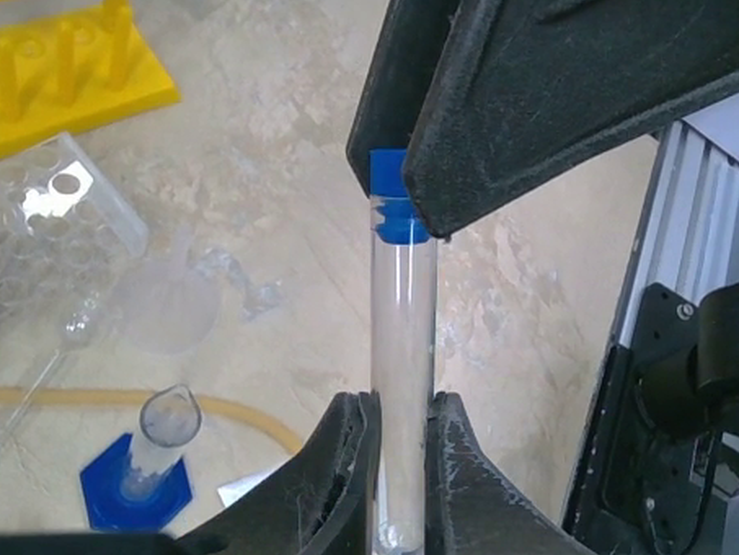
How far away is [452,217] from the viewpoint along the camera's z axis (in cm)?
11.1

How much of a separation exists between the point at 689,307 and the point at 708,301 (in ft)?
0.423

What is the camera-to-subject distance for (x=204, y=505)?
394 mm

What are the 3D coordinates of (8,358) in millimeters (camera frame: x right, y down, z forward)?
(-190, 43, 393)

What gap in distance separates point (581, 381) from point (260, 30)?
1.173ft

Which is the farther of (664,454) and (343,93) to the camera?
(343,93)

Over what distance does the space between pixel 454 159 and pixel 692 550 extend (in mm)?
481

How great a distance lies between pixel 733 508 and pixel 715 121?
0.365 m

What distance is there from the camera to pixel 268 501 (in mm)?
89

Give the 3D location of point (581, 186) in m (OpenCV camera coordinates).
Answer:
(0.185, -0.079, 0.595)

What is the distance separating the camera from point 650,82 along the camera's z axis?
11.0 cm

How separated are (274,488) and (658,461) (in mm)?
469

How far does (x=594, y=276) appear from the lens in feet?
1.836

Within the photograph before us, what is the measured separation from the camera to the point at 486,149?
0.356ft

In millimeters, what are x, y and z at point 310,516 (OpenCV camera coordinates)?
(-7, 28, 83)

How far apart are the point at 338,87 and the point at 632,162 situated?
0.928 feet

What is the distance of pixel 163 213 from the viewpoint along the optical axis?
0.457 m

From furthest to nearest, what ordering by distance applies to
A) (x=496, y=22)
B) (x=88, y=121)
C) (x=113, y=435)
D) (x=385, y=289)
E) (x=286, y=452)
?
(x=88, y=121), (x=286, y=452), (x=113, y=435), (x=385, y=289), (x=496, y=22)

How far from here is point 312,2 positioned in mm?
569

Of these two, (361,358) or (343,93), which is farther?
(343,93)

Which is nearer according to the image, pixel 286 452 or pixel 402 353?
pixel 402 353

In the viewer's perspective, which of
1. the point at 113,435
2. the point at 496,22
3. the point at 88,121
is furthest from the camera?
the point at 88,121

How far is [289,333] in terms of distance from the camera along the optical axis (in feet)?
1.481
